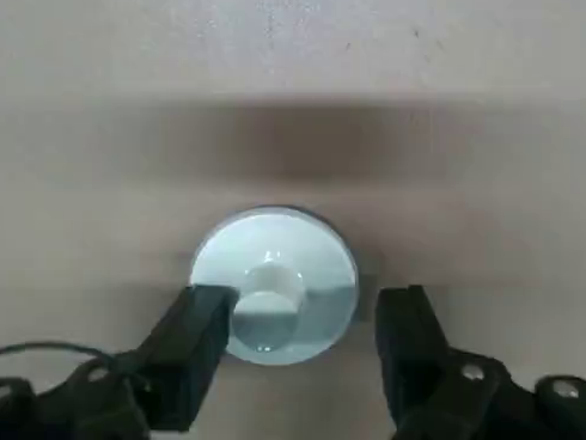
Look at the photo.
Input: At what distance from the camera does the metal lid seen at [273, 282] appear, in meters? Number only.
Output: 0.15
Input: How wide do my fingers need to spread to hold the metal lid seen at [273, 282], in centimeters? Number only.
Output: 4
